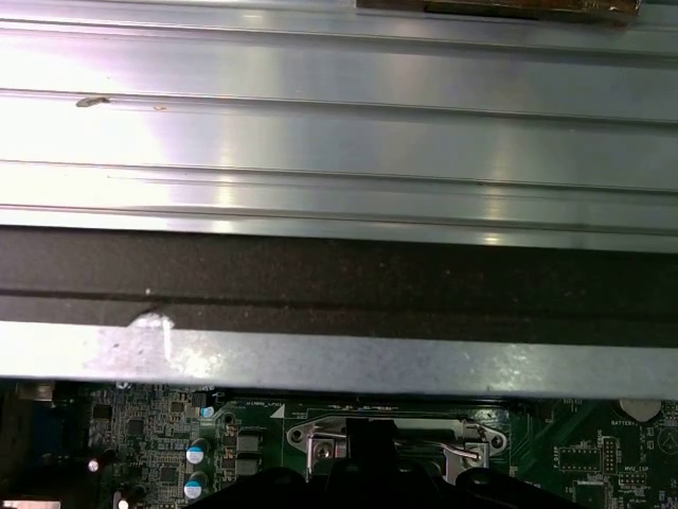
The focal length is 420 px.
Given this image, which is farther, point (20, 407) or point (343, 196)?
point (343, 196)

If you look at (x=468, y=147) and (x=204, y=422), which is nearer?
(x=204, y=422)

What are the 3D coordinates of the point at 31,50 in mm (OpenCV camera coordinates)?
(-172, -117, 231)

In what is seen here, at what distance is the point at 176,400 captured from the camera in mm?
194

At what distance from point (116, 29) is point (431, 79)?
0.180 metres

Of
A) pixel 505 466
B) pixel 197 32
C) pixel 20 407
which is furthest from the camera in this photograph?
pixel 197 32

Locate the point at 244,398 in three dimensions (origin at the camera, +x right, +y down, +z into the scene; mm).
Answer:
(-44, 63, 191)

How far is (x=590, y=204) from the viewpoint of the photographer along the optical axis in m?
0.239

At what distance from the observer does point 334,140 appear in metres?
0.239

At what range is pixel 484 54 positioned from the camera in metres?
0.238

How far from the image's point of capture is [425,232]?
24.0 centimetres

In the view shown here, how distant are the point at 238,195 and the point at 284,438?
0.132 meters

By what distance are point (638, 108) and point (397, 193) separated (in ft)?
0.483

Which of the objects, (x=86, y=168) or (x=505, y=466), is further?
(x=86, y=168)

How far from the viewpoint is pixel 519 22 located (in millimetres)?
240

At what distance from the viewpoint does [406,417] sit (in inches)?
7.68

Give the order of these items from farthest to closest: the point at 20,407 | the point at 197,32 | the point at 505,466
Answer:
the point at 197,32
the point at 505,466
the point at 20,407

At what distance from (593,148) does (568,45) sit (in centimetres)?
6.2

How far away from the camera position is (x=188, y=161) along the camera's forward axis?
237 millimetres

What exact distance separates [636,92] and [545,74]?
54mm

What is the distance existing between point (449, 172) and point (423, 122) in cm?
3.2

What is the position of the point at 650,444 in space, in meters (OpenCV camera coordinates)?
(0.150, 0.088, 0.199)

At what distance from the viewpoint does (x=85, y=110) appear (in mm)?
234
